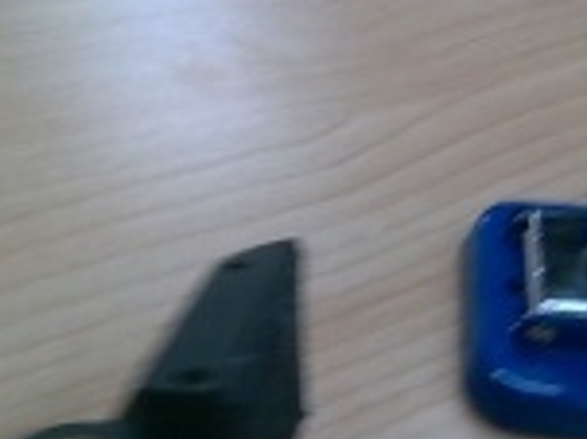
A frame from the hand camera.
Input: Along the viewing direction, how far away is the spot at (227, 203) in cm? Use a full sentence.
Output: In this image, the depth of the spot at (227, 203) is roughly 18.0 cm.
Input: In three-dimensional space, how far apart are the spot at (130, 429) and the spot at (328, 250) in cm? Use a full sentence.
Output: The Euclidean distance from the spot at (130, 429) to the spot at (328, 250) measures 10.2 cm.
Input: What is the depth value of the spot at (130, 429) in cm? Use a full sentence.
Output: The spot at (130, 429) sits 7.2 cm from the camera.
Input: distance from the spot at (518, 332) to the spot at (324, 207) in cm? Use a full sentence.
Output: The spot at (518, 332) and the spot at (324, 207) are 5.5 cm apart.
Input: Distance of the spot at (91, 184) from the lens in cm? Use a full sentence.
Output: The camera sees the spot at (91, 184) at a depth of 18.3 cm.
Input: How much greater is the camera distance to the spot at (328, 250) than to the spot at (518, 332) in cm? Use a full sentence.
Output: Along the viewing axis, the spot at (328, 250) lies beyond the spot at (518, 332) by 3.2 cm.
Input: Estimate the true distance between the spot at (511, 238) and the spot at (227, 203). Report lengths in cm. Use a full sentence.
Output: The actual distance between the spot at (511, 238) and the spot at (227, 203) is close to 6.0 cm.
